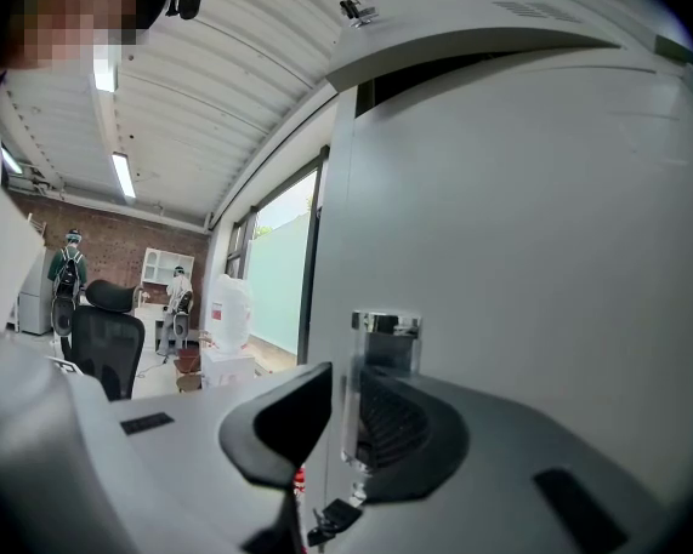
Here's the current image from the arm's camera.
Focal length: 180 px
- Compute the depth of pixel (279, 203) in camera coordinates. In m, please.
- About 2.13 metres.
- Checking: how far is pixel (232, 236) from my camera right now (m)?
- Pixel (232, 236) sits about 3.20 metres away.
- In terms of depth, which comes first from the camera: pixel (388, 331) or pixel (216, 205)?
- Pixel (388, 331) sits closer.
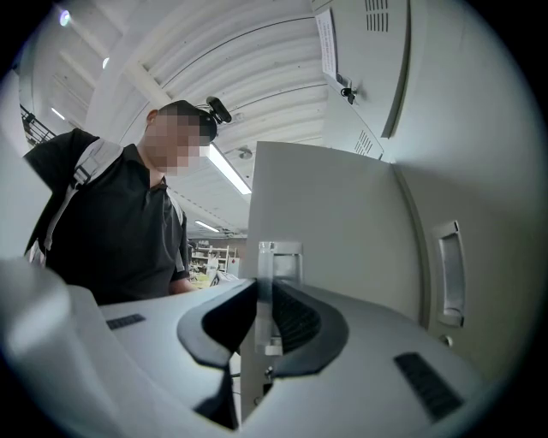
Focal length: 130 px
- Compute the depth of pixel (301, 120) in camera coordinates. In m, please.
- About 1.44 metres.
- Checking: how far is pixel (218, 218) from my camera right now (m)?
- Pixel (218, 218) sits about 4.23 metres away.
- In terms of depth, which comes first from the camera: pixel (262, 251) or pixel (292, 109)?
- Pixel (262, 251) sits closer.
